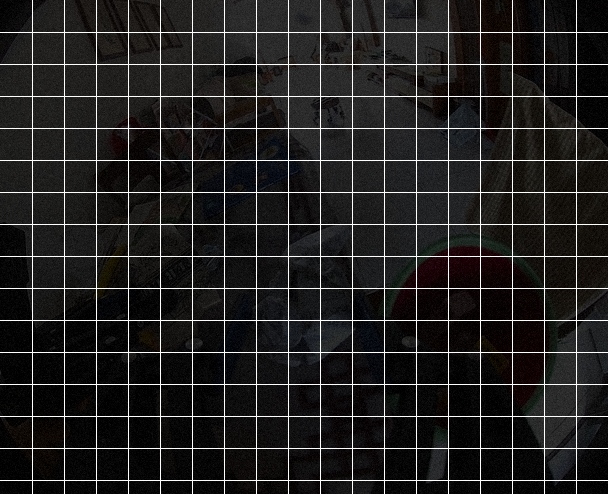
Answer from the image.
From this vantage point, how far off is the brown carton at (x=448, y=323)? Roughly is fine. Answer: 11 inches
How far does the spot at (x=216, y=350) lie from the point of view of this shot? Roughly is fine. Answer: 3 inches
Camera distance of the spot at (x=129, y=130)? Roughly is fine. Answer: 37 inches
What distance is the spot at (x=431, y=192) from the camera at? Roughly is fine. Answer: 52 inches
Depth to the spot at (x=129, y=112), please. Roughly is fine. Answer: 41 inches
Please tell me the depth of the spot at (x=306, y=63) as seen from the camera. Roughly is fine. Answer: 166 inches
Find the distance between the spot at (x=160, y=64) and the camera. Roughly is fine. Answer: 56 inches
